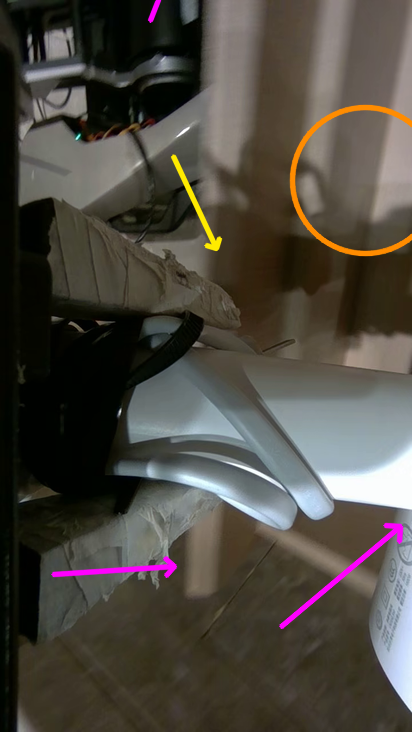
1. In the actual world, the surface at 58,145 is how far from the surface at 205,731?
0.768 meters
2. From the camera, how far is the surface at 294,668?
0.349 meters
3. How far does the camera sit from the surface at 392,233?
0.353 meters
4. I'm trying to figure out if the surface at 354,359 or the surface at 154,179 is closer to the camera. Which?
the surface at 354,359
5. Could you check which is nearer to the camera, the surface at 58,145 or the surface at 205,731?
the surface at 205,731
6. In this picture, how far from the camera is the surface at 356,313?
0.392 meters
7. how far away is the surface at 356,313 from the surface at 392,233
0.083 meters
